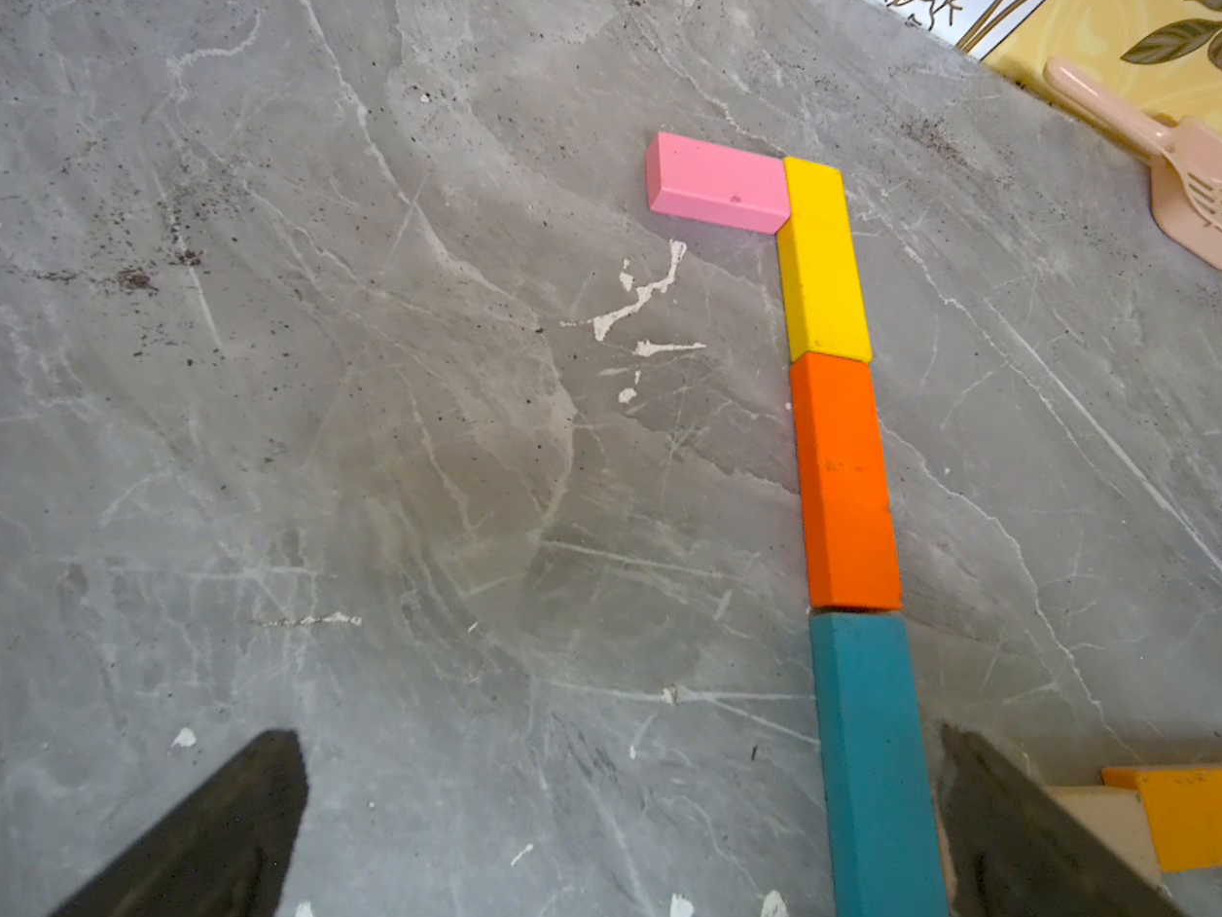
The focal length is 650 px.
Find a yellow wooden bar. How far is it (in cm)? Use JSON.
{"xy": [826, 260], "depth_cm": 27.6}
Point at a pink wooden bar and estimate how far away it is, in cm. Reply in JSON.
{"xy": [715, 182], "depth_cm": 27.1}
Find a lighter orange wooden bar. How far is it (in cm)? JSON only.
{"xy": [1217, 815], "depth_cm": 23.5}
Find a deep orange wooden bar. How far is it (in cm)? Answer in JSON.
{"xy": [848, 482], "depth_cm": 23.8}
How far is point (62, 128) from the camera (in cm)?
20.9
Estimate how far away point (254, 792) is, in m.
0.085
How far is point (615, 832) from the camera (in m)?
0.186
